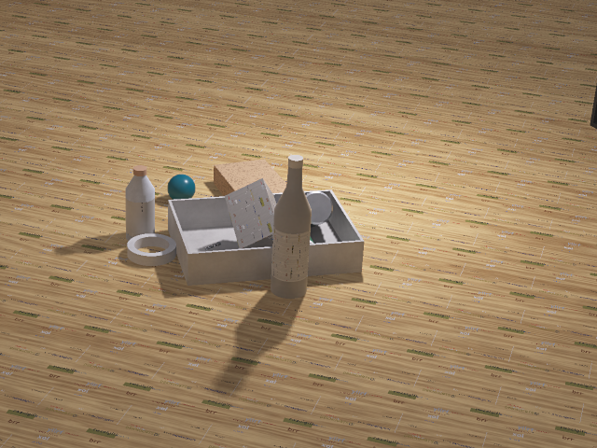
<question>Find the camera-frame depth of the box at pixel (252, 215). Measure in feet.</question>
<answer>Roughly 9.0 ft</answer>
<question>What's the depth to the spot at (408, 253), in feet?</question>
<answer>Roughly 9.4 ft</answer>
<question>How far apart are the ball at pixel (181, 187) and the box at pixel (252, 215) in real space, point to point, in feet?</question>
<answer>Roughly 1.0 ft</answer>
